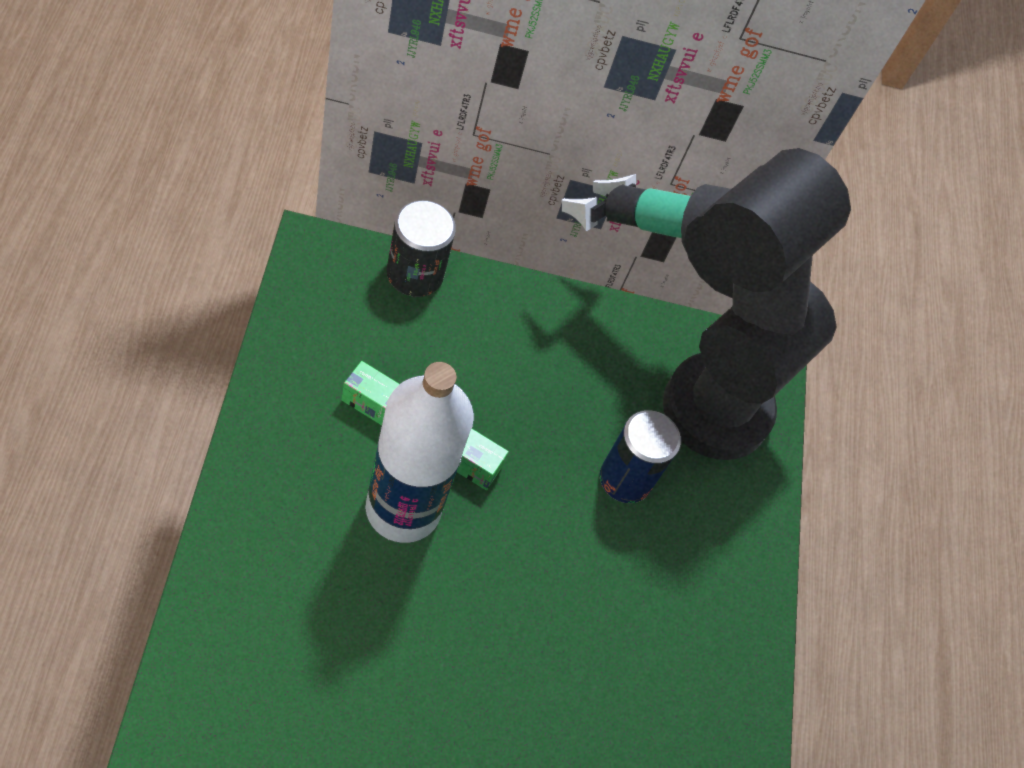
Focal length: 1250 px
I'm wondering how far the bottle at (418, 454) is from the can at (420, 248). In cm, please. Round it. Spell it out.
thirty-five centimetres

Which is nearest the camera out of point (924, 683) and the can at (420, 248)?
the can at (420, 248)

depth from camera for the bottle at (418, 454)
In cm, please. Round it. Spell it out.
one hundred twenty-two centimetres

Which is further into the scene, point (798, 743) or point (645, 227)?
point (798, 743)

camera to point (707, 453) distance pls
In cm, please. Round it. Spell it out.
one hundred fifty-four centimetres

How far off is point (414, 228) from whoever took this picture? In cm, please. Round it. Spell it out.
one hundred fifty centimetres

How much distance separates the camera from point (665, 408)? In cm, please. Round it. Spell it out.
one hundred fifty-six centimetres

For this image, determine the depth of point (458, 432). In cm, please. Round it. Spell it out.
one hundred twenty-two centimetres

